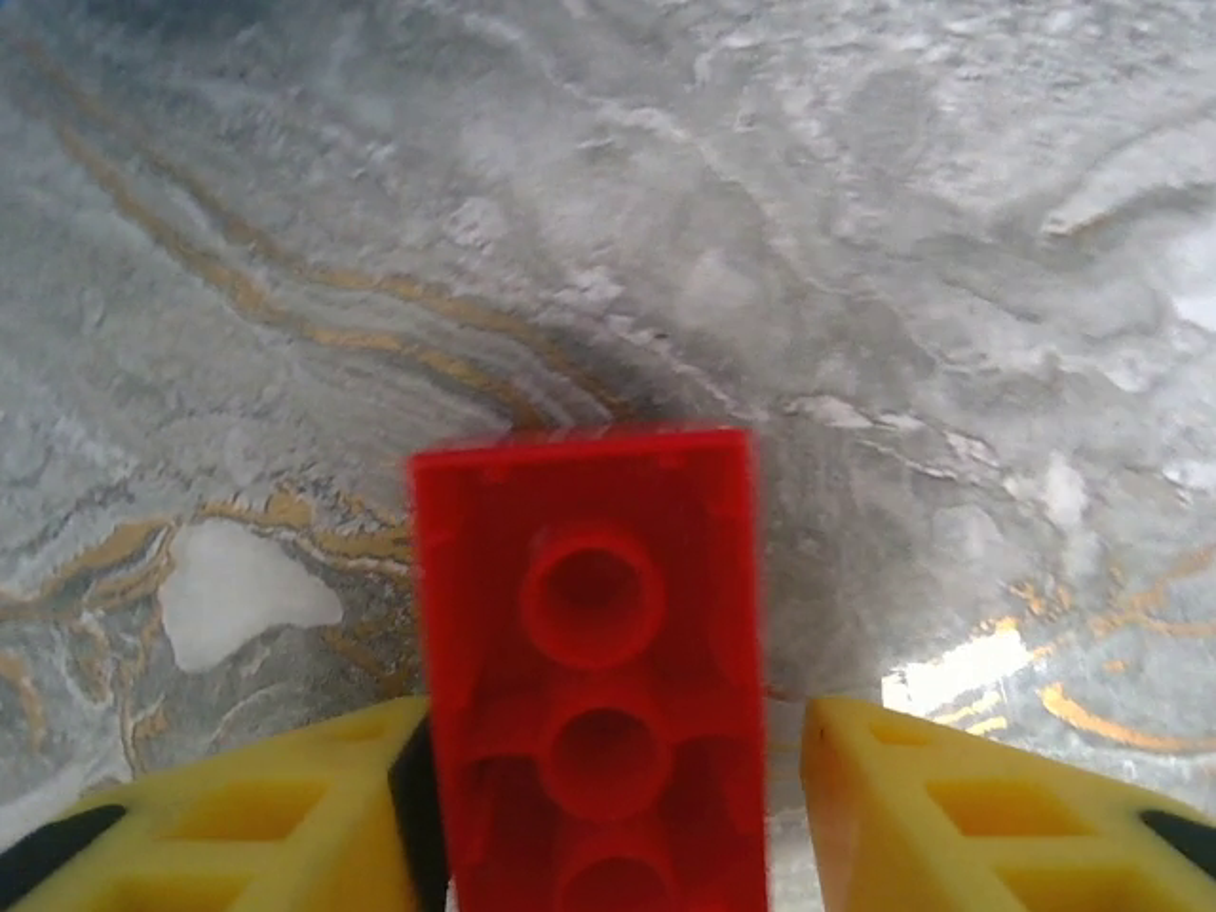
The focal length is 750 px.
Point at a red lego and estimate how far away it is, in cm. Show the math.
Pixel: (589, 561)
Opposite edges: (429, 683), (758, 669)
Size in the image = √((758 - 429)² + (683 - 669)²) = 329 px
Real size ≈ 3.2 cm
Distance = focal length · real size / size in the image = 750 · 3.2 / 329 = 7.3 cm
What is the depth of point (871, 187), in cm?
8.9
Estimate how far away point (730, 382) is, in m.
0.091
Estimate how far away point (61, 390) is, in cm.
8.7
